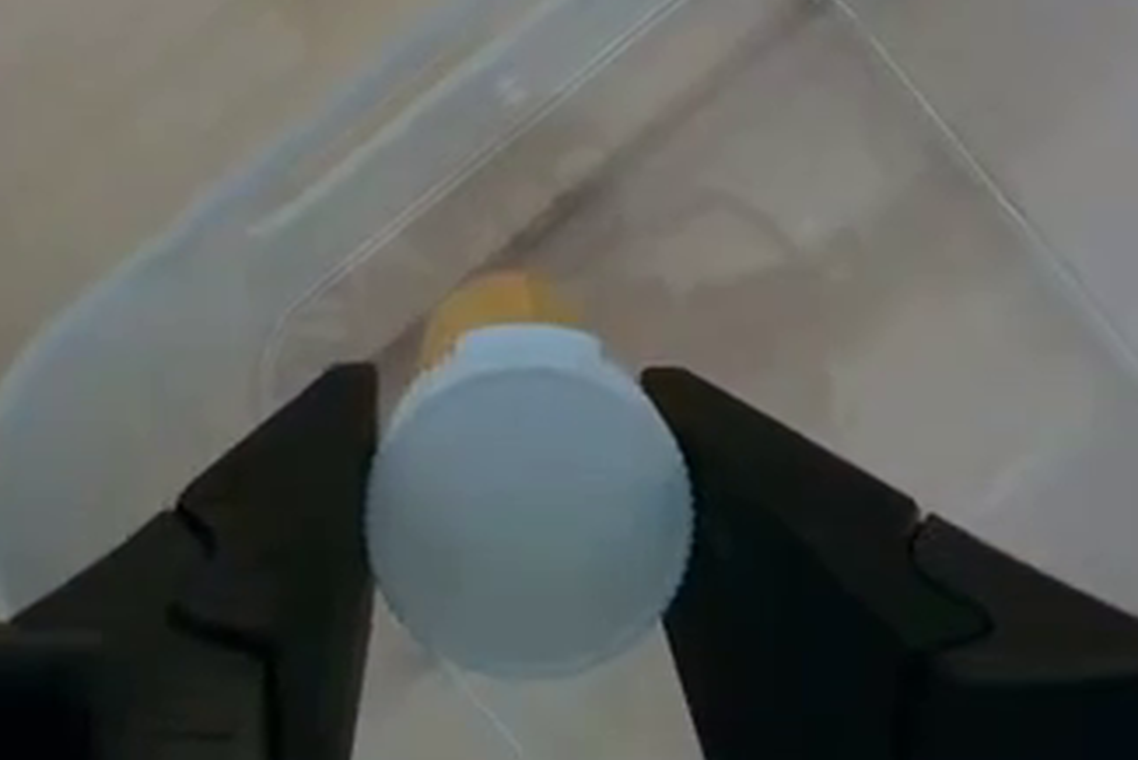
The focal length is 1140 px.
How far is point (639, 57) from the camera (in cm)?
19.0
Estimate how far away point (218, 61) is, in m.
0.19
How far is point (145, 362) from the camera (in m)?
0.20
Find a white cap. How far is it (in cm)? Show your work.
Position in the image: (530, 478)
Edge pixels: (528, 327), (528, 674)
Apparent size = 674 - 327 = 347 px
Physical size ≈ 2.8 cm
Distance = focal length · physical size / apparent size = 1140 · 2.8 / 347 = 9.2 cm
